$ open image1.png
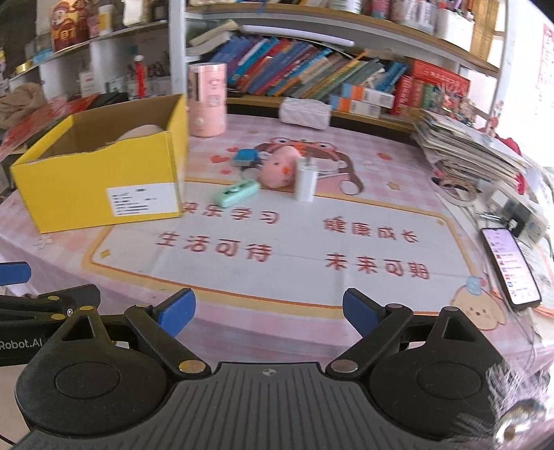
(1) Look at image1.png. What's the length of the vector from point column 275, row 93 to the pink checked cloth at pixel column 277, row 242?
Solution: 22.5 in.
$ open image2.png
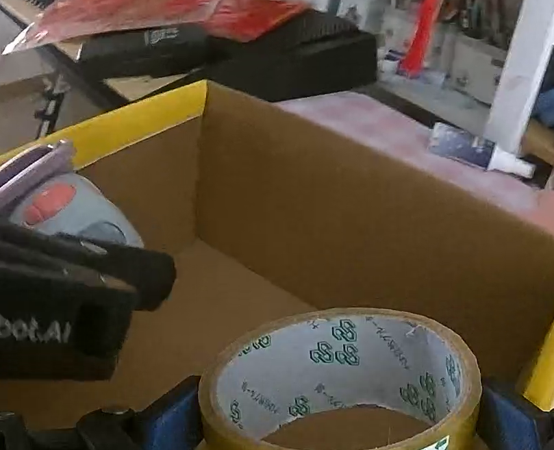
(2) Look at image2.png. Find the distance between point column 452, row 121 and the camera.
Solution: 24.5 in.
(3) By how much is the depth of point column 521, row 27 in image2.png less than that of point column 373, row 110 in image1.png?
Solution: 6.2 in.
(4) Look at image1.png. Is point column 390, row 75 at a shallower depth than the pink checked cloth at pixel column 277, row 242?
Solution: No.
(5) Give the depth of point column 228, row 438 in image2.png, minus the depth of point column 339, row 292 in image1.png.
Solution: -5.8 in.
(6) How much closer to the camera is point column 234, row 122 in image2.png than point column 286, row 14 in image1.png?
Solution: 9.9 in.
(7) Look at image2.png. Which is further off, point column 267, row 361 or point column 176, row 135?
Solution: Point column 176, row 135.
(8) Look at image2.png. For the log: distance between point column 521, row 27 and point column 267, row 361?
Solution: 18.5 in.
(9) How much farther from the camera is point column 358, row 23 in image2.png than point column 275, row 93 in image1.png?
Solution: 5.2 in.
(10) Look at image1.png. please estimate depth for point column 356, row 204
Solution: 14.4 in.
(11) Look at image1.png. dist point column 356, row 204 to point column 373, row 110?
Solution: 16.2 in.
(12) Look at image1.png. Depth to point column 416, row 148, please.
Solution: 23.4 in.
